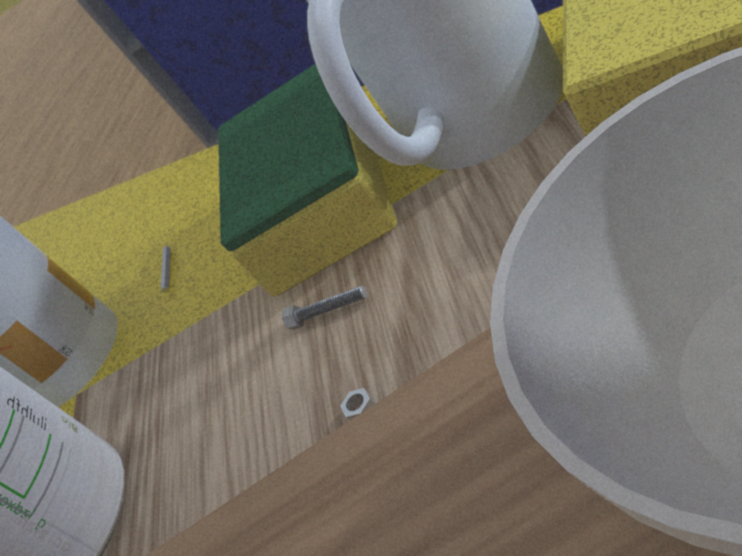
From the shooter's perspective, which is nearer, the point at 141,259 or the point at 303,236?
the point at 303,236

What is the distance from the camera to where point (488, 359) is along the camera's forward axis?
0.24 m

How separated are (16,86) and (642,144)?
15.113ft

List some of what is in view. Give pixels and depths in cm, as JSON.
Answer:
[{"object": "bolt", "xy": [301, 314], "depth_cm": 30.8}, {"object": "mug", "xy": [437, 75], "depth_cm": 29.2}]

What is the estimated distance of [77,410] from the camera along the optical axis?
0.36 meters

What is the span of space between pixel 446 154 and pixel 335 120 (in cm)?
4.5

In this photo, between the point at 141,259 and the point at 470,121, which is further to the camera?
the point at 141,259

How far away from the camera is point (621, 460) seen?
168 mm

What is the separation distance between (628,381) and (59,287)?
260 mm

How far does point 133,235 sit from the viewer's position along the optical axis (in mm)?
440

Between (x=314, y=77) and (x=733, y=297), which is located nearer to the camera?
(x=733, y=297)

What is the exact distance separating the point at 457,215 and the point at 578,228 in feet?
0.36

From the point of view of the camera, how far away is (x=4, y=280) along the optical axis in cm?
33.8

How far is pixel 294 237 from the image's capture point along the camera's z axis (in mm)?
314

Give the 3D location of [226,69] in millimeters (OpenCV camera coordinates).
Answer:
(-145, -209, 834)

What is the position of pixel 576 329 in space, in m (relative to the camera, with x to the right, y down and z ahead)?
(0.048, 0.012, 0.193)

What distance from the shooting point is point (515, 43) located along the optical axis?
0.969 ft

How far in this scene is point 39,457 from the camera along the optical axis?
271mm
